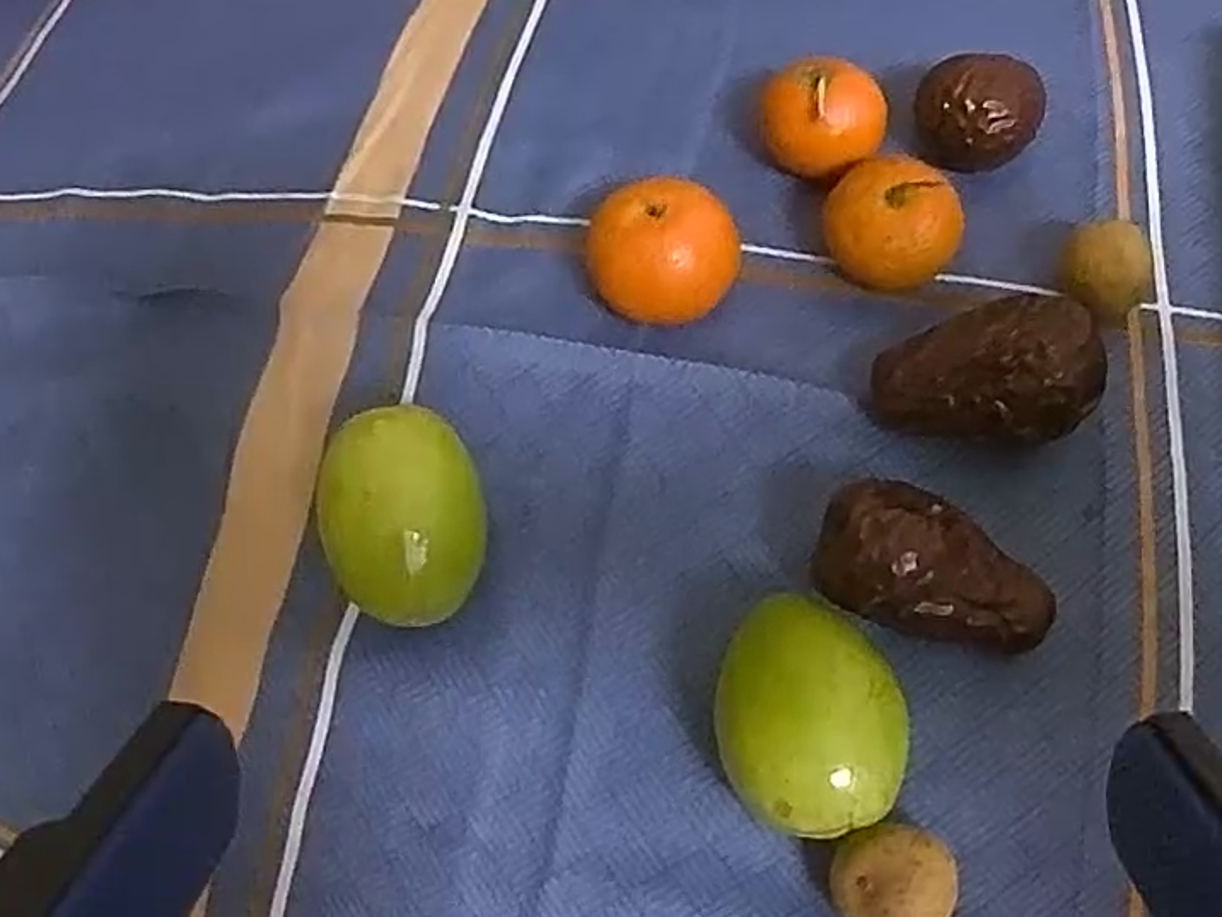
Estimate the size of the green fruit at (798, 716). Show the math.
Physical span ≈ 4.1 cm
Endpoints: (717, 689), (907, 752)
Apparent span = √((907 − 717)² + (752 − 689)²) = 200 px
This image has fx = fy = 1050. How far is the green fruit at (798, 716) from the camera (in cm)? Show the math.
Distance = focal length × physical span ÷ apparent span = 1050 × 4.1 ÷ 200 = 21.5 cm
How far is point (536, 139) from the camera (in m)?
0.314
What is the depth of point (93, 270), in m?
0.313
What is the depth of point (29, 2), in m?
0.404
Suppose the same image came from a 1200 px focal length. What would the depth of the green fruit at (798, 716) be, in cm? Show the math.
Distance = focal length × physical span ÷ apparent span = 1200 × 4.1 ÷ 200 = 24.6 cm
